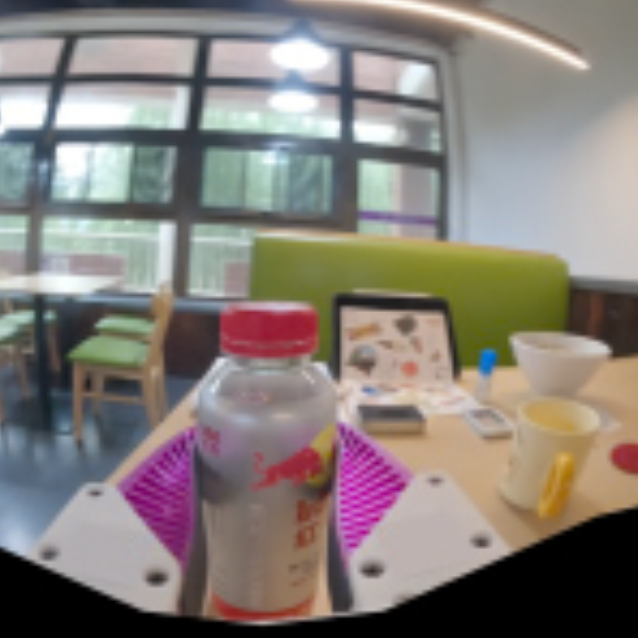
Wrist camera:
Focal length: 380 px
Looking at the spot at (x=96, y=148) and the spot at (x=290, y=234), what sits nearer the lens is the spot at (x=290, y=234).
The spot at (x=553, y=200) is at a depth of 1.73 metres.
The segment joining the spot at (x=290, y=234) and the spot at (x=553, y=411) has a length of 1.05 metres.
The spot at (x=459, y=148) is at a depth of 2.91 metres.
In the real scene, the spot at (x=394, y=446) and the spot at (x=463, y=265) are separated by 1.04 metres, point to point.
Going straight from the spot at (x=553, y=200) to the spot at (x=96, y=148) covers 3.30 metres.
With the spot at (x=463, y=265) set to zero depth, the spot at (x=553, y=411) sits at -0.98 metres.
